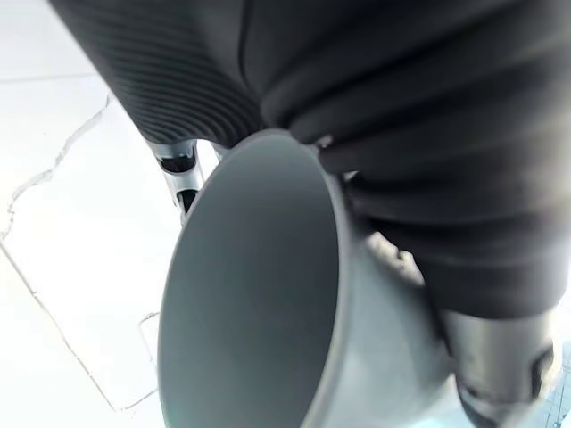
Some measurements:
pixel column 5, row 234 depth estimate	493 mm
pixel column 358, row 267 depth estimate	56 mm
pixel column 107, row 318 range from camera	673 mm
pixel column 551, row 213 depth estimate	46 mm
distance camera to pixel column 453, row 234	51 mm
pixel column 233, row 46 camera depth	59 mm
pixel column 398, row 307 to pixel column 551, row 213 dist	33 mm
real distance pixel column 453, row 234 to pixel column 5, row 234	715 mm
